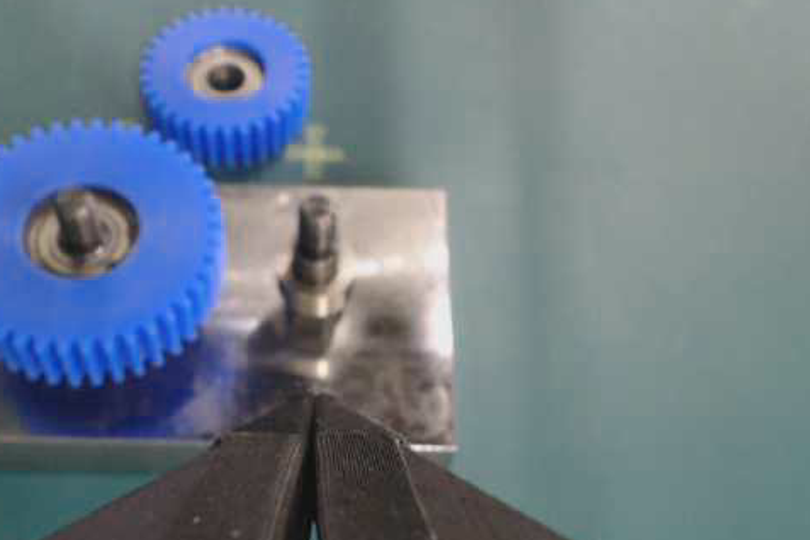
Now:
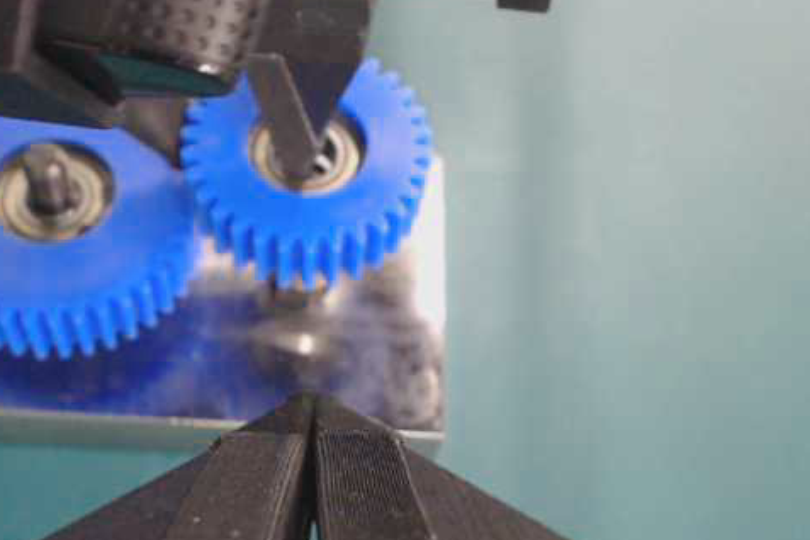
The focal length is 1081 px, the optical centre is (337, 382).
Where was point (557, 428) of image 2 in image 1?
[564, 441]
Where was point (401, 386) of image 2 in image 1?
[414, 403]
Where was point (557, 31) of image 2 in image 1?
[553, 69]
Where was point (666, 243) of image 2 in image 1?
[663, 264]
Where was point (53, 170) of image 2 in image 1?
[82, 213]
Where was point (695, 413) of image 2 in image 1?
[696, 423]
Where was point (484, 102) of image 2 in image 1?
[485, 138]
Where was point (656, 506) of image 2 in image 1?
[661, 512]
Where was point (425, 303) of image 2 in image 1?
[433, 326]
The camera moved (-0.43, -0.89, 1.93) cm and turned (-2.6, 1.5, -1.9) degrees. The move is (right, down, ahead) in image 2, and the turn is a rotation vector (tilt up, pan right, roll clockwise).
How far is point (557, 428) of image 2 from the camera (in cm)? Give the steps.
Match in image 1: (564, 441)
Lens distortion: small
Corrected for the turn = (564, 441) rotated by (2.6, -1.5, 1.9) degrees = (533, 399)
Disparity in y = 399 - 428 = -29 px
Pixels from centre = 399 - 382 = 17 px
Depth = (focal length · move down - pixels from centre · move ahead) / disparity = (1081 · (-0.89) - 17 · 1.93) / (-29) = (-962.09 - 32.81) / (-29) = -994.9 / (-29) = 34.3 cm
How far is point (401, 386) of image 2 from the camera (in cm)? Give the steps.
Match in image 1: (414, 403)
Lens distortion: small
Corrected for the turn = (414, 403) rotated by (2.6, -1.5, 1.9) degrees = (386, 356)
Disparity in y = 356 - 386 = -30 px
Pixels from centre = 356 - 382 = -26 px
Depth = (focal length · move down - pixels from centre · move ahead) / disparity = (1081 · (-0.89) - (-26) · 1.93) / (-30) = (-962.09 - (-50.18)) / (-30) = -911.91 / (-30) = 30.4 cm
